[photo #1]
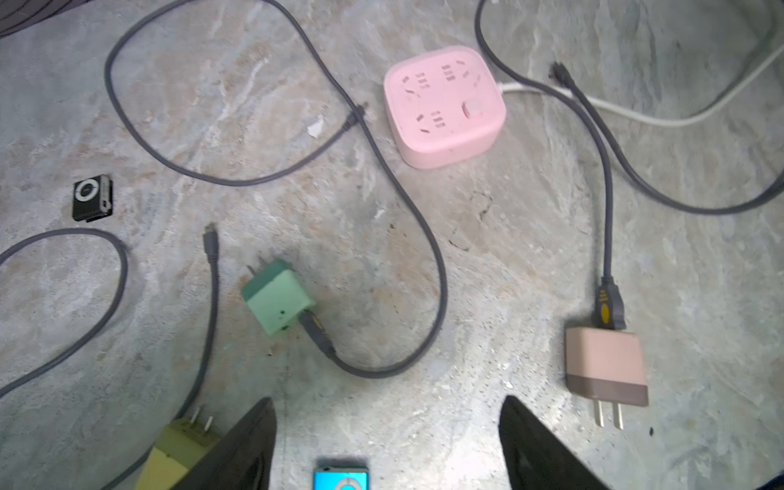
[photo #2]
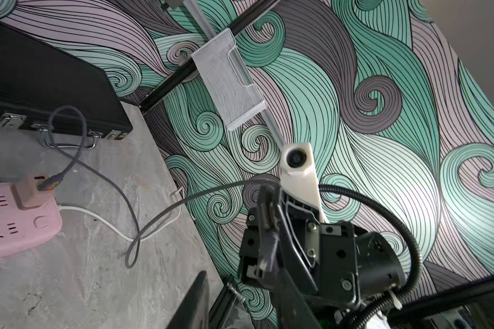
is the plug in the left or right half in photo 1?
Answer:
Right.
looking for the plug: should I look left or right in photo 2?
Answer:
Left.
